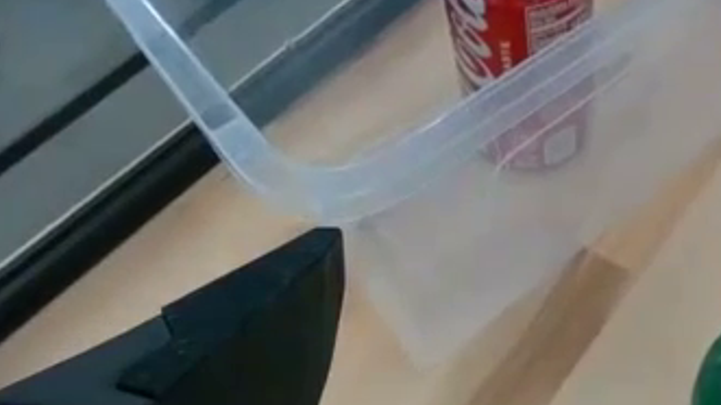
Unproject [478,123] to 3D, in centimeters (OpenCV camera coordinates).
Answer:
(3.3, -2.2, 19.3)

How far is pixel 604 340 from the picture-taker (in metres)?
0.29

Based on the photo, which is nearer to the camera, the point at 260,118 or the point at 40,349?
the point at 40,349

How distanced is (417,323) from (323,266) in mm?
182

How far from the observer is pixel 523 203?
0.25 metres

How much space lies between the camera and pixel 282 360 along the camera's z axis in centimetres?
8.6

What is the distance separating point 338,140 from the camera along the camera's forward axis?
40.0 cm

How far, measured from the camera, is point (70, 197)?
64.78 inches

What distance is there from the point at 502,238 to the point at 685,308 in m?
0.10

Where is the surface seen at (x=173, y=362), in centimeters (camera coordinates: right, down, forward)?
(-1.7, 1.4, 6.9)

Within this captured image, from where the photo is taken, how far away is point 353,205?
0.627 feet

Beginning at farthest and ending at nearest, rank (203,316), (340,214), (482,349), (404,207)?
(482,349) → (404,207) → (340,214) → (203,316)

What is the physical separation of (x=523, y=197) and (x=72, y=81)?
1870 millimetres

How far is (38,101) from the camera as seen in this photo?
6.239 ft

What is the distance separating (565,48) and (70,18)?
2.15 m

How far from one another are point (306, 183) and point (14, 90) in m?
1.99

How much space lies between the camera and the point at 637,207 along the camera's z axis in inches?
12.79

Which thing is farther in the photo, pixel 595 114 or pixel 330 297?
pixel 595 114

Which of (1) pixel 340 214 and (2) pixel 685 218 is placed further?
(2) pixel 685 218

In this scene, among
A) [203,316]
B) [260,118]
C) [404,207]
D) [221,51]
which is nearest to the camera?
[203,316]

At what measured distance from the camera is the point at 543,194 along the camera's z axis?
10.14 inches

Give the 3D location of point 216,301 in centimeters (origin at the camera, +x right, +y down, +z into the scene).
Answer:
(-1.5, 1.1, 8.3)

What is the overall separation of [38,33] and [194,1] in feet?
6.56
